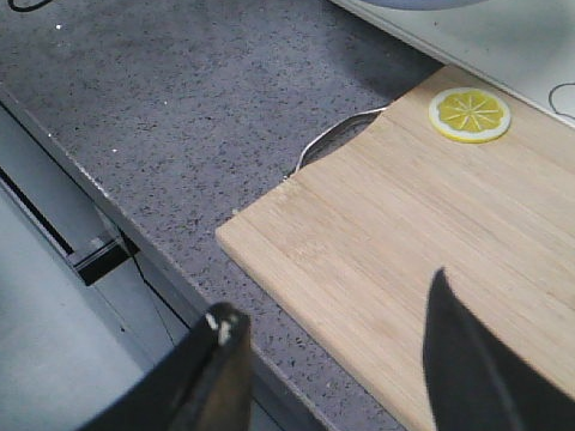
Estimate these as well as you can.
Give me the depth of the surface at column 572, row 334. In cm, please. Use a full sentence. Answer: The surface at column 572, row 334 lies at roughly 31.3 centimetres from the camera.
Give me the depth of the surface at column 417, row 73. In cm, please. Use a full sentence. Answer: The surface at column 417, row 73 lies at roughly 48.0 centimetres from the camera.
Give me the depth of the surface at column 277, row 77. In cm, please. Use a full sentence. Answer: The surface at column 277, row 77 lies at roughly 48.9 centimetres from the camera.
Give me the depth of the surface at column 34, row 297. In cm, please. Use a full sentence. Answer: The surface at column 34, row 297 lies at roughly 142.2 centimetres from the camera.
